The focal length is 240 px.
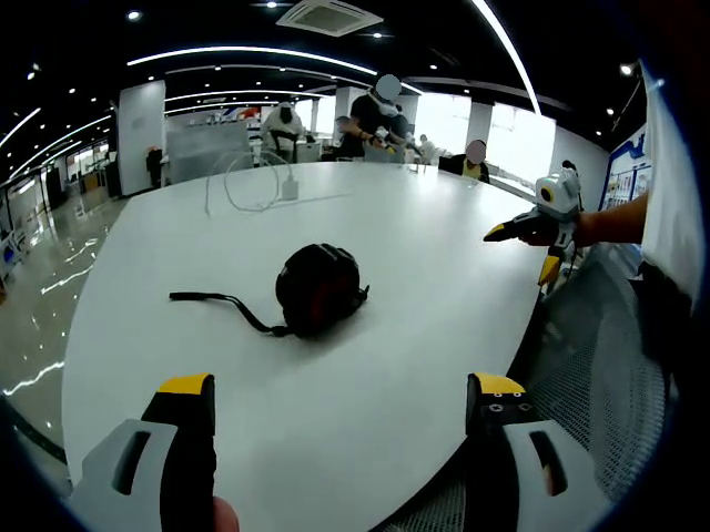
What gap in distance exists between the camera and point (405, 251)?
43.2 cm

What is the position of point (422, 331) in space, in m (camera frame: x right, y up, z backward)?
(0.088, -0.075, -0.265)

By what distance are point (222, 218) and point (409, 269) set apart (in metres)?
0.43

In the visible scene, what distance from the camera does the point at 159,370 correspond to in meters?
0.17

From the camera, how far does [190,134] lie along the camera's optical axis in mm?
841

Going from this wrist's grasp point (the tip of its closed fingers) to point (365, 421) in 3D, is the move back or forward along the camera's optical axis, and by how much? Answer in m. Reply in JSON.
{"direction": "forward", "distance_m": 0.055}

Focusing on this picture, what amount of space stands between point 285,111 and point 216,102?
14.506ft

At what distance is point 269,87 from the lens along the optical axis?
470.4cm

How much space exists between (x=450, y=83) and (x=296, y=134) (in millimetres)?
4064

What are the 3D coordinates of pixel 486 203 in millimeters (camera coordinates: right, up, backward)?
(666, 317, -959)

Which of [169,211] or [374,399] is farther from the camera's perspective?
[169,211]

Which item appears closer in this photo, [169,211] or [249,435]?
[249,435]

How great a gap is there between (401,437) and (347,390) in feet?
0.22

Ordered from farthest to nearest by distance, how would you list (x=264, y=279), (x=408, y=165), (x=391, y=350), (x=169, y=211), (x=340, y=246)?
1. (x=408, y=165)
2. (x=169, y=211)
3. (x=340, y=246)
4. (x=264, y=279)
5. (x=391, y=350)

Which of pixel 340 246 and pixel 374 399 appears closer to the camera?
pixel 374 399

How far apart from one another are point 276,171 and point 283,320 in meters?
0.94

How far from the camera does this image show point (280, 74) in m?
4.20

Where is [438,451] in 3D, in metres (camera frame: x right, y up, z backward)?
(0.078, -0.157, -0.144)

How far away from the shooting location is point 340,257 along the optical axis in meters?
0.22

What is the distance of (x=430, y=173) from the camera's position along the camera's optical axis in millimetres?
1480

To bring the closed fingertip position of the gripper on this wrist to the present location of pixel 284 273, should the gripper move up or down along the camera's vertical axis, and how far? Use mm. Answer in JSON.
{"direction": "up", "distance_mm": 55}

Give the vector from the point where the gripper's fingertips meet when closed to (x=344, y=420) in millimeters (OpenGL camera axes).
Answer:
(-7, -71, -55)

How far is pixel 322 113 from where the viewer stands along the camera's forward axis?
5.52 meters

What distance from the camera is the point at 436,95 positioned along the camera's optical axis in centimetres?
443.8

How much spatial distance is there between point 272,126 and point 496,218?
2738 mm

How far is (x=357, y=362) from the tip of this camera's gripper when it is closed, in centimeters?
11.4

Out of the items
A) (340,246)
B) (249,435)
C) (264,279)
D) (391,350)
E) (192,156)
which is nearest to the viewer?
(249,435)
